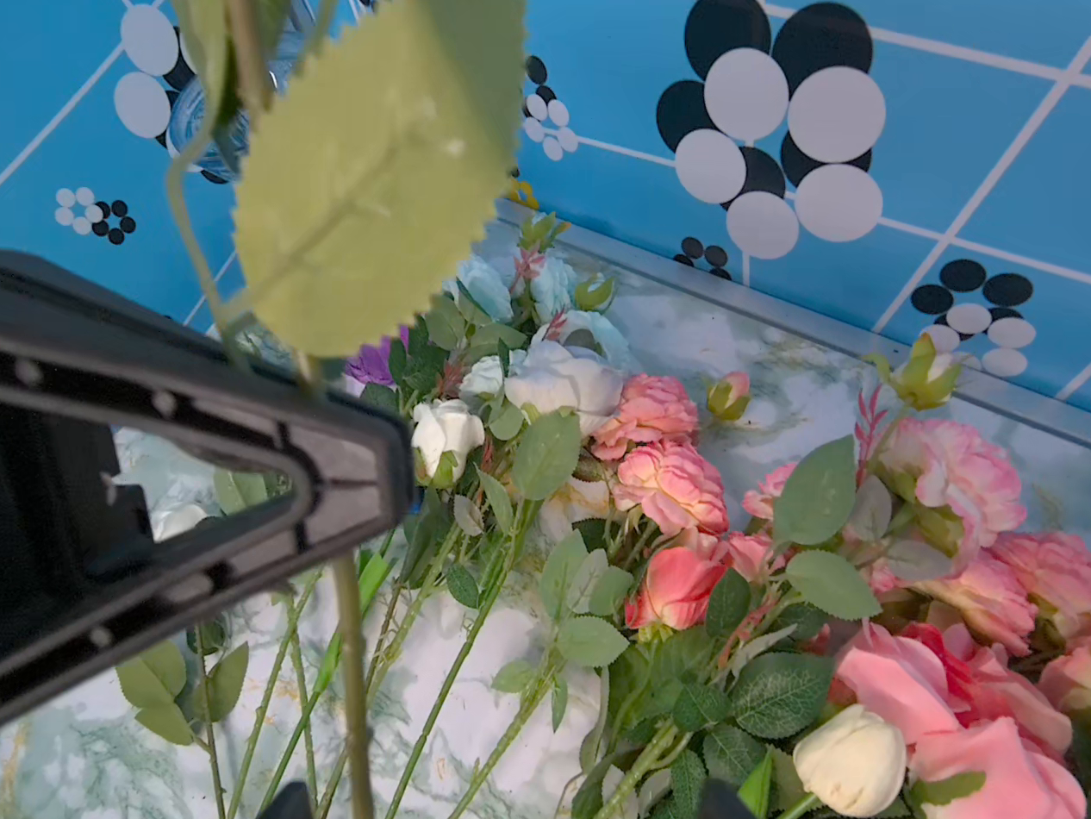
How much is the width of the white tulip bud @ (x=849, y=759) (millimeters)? It's about 43 mm across.
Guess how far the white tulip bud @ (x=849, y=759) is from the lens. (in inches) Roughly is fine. 10 in, roughly.
